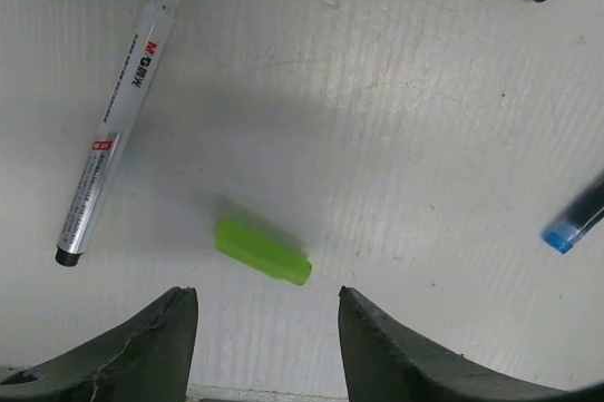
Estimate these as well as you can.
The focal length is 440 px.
Query: Which side edge, left or right, could the black cap at x=66, y=258 reach with the shorter sideways trip?
Result: left
Query: After giving the photo a quarter turn to the right, is the gripper below or above the blue pen at x=588, y=211?
Result: above
Query: Trimming the image from the top edge downward, which of the white pen at x=157, y=19 or the light green pen cap at x=239, y=242 stays visible longer?
Result: the light green pen cap
Query: If a caption for this image read 'the light green pen cap at x=239, y=242 is on the left, the blue pen at x=588, y=211 is on the right', would the caption contain an error?
Result: no
Query: If the light green pen cap at x=239, y=242 were knocked directly away from the black cap at x=66, y=258, would it slide toward the left or right edge of the picture?
Result: right
